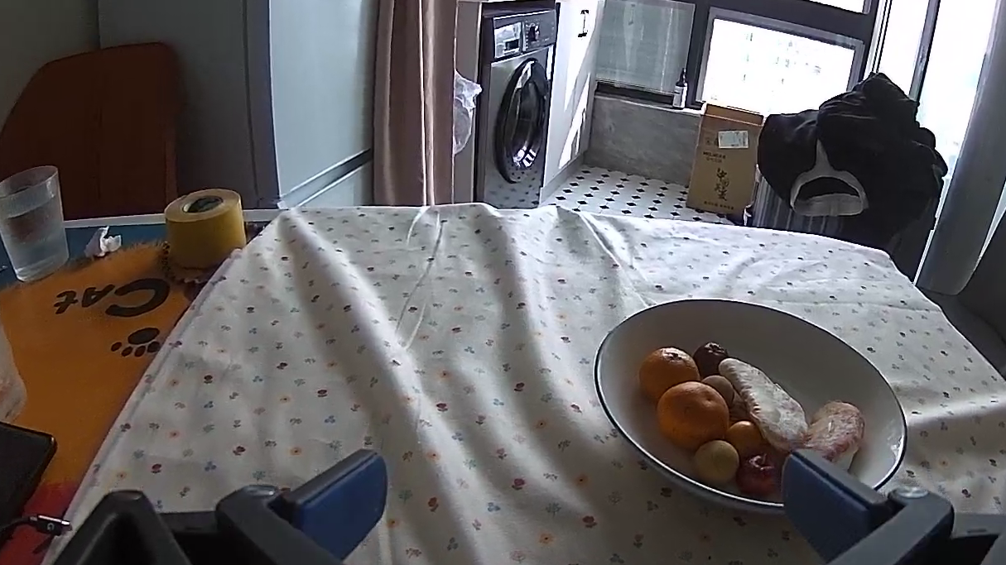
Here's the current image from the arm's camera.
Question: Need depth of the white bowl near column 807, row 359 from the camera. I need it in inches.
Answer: 17.3 inches

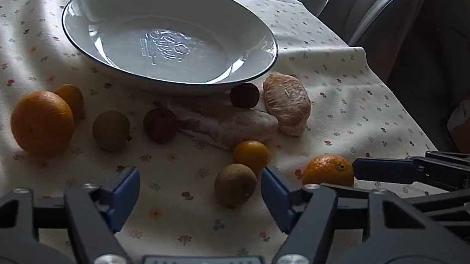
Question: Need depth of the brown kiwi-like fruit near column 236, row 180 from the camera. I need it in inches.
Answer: 7.4 inches

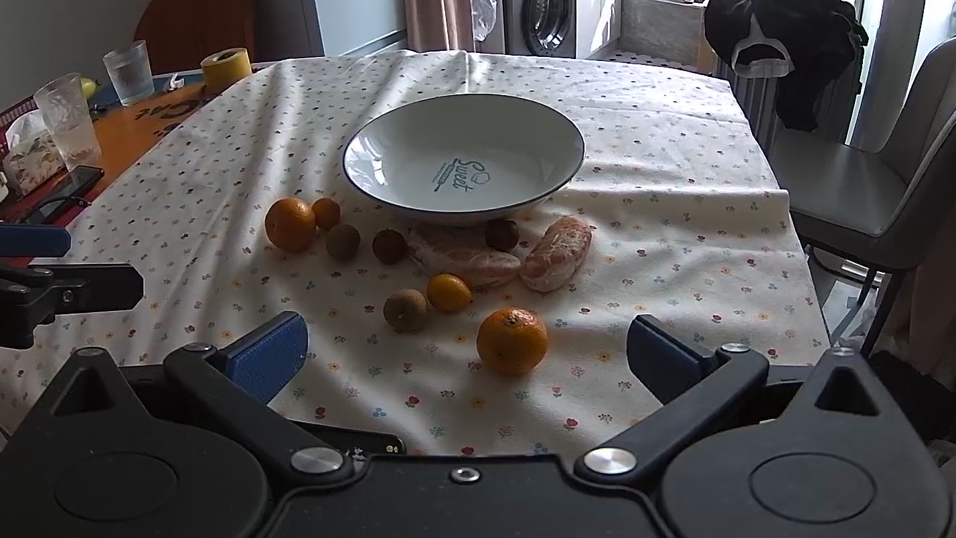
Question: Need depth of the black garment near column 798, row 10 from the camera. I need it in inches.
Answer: 39.1 inches

